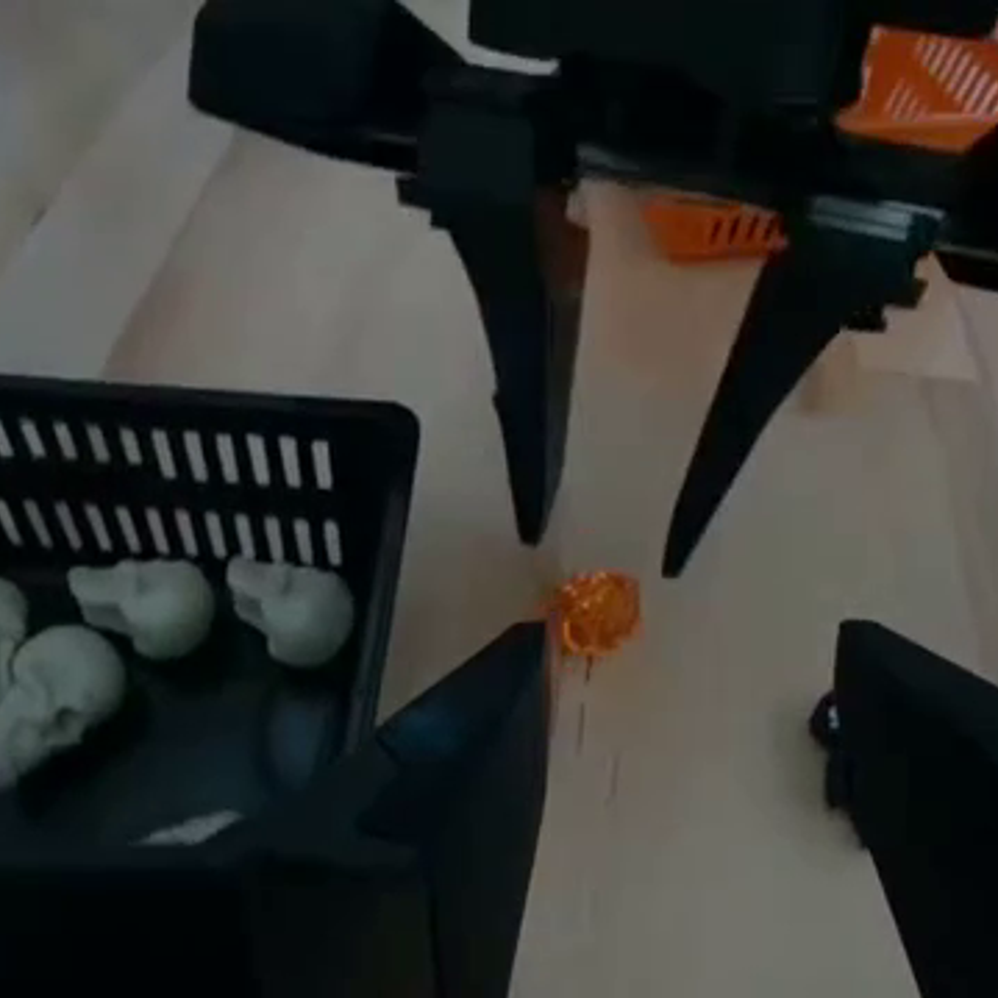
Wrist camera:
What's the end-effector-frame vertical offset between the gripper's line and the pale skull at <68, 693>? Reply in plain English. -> Approximately 4.6 cm down.
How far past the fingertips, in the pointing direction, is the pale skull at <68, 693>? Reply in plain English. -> It's 6.4 cm.
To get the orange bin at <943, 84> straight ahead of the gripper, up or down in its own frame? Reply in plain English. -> You'd move up.
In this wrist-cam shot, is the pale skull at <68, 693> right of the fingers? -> Nope
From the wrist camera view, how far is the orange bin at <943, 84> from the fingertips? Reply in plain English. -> Estimated at 33.7 cm.
